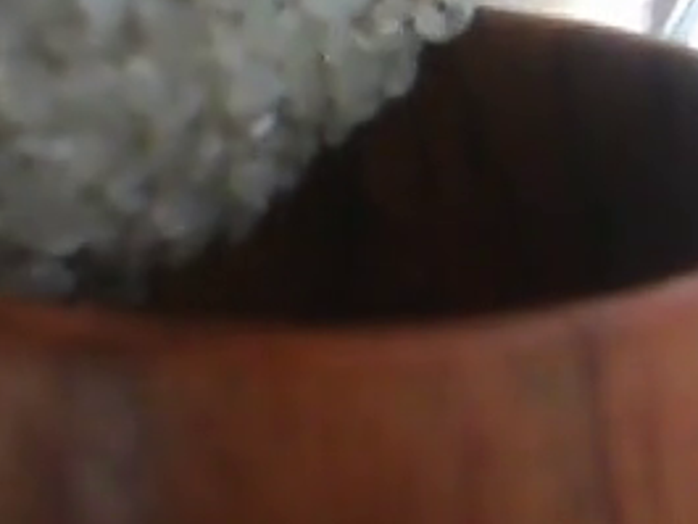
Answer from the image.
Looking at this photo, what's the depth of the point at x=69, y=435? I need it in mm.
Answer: About 61 millimeters.
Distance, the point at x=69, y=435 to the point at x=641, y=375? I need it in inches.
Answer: About 1.1 inches.
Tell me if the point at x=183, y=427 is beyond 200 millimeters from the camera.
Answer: no
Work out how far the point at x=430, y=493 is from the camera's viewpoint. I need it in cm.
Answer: I'd estimate 6.3 centimeters.
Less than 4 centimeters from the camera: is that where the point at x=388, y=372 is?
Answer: no
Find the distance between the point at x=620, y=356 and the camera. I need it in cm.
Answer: That's 6.5 centimeters.
